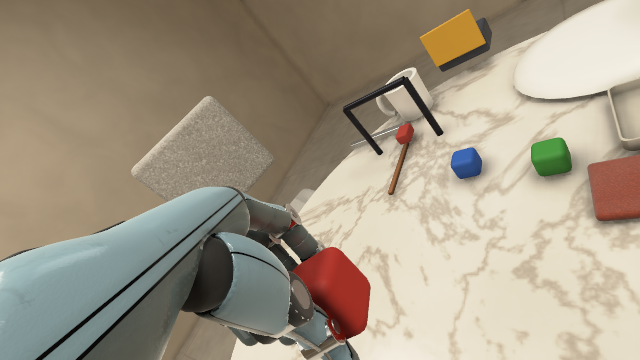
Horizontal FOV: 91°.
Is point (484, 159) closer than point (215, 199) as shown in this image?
No

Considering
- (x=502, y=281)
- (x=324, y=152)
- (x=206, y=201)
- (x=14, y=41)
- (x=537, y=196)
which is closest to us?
(x=206, y=201)

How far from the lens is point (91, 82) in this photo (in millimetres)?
2329

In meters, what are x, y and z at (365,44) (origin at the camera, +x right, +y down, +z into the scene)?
(0.480, -1.428, 3.303)

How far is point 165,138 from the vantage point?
1275 millimetres

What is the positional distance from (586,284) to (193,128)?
1310 millimetres

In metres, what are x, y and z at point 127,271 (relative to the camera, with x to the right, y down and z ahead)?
(-0.041, 0.020, 0.067)

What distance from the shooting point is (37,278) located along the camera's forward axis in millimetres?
55

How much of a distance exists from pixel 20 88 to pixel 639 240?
2.94 meters

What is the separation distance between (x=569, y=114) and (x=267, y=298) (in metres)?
0.58

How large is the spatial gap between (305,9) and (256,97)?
3.425 feet

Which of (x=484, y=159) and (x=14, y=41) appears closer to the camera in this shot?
(x=484, y=159)

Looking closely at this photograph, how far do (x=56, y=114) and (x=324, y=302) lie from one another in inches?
107.65

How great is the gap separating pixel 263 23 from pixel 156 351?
4007 mm

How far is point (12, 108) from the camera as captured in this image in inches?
78.66

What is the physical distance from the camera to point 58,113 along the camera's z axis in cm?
215.4

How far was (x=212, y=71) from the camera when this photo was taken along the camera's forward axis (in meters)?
3.05

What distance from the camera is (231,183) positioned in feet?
4.62

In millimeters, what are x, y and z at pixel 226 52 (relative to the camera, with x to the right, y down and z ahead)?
(-958, -1306, 3209)

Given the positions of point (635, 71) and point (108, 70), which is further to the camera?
point (108, 70)

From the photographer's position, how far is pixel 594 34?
543mm

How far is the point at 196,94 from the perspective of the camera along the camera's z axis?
2.88 m

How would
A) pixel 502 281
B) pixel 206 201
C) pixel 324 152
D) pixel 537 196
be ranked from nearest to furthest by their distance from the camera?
pixel 206 201 < pixel 502 281 < pixel 537 196 < pixel 324 152
